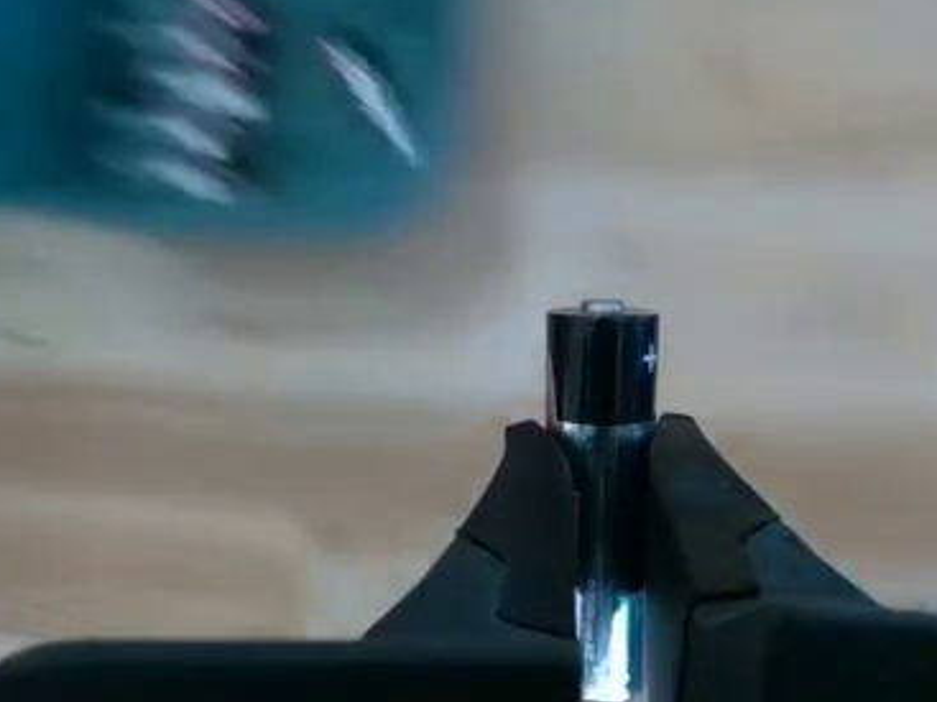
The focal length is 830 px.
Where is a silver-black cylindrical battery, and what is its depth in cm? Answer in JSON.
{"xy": [603, 333], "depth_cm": 9.2}
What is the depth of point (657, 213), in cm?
24.4
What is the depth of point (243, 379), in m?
0.256
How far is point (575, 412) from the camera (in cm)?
9.4
